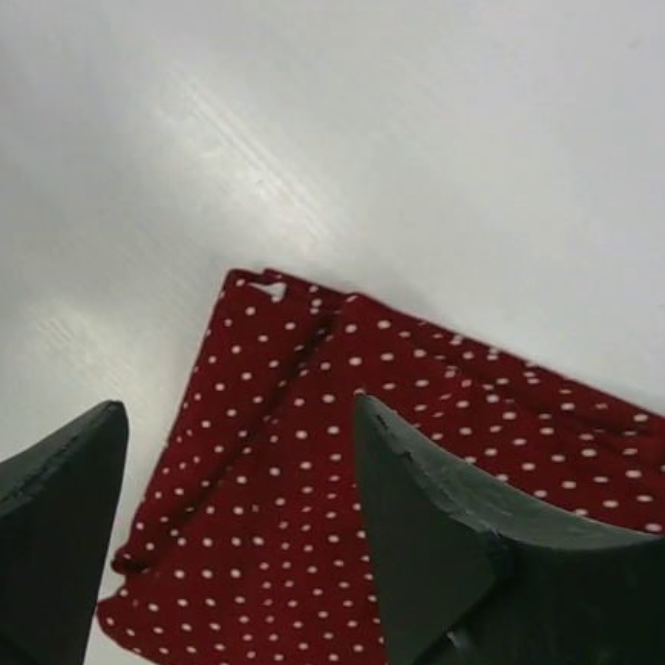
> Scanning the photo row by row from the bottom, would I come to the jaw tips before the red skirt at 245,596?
No.
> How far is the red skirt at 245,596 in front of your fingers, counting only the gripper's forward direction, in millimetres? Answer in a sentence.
The along-axis distance from the fingertips to the red skirt at 245,596 works out to 7 millimetres.
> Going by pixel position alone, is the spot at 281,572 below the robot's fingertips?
Yes.
